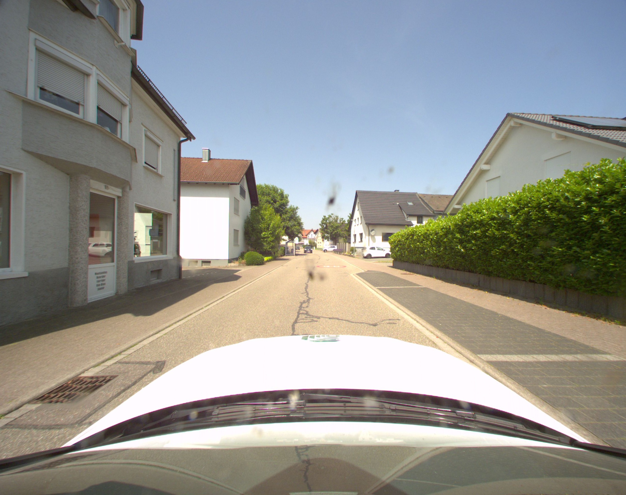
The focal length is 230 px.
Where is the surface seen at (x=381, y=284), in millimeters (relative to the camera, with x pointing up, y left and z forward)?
(-1499, -2580, 9395)

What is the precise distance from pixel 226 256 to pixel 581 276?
733 inches

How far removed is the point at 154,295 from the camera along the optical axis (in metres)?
6.89

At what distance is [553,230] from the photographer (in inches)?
213

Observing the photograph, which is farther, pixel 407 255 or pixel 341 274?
pixel 407 255

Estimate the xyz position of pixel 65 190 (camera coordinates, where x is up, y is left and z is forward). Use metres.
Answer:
(1.24, 5.68, 5.28)

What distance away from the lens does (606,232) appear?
4459 mm

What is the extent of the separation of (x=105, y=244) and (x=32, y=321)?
2.81 meters

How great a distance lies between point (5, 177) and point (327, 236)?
63001 mm

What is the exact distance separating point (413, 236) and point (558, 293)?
278 inches

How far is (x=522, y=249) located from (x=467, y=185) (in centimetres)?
1128

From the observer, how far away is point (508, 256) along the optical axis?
6.78 meters

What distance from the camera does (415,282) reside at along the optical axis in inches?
387

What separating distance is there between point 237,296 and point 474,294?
7442mm

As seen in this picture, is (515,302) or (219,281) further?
(219,281)

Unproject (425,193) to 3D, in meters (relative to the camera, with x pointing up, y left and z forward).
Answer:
(8.11, -16.78, 36.50)

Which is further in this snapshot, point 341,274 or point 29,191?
point 341,274

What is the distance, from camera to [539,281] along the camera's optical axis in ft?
20.4

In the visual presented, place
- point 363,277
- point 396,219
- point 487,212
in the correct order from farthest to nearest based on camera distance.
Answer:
1. point 396,219
2. point 363,277
3. point 487,212

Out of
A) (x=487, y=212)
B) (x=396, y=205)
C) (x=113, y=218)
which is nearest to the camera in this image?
(x=113, y=218)

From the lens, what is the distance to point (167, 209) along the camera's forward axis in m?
9.76

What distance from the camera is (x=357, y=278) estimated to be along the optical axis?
447 inches

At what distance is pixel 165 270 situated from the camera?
9.59 m
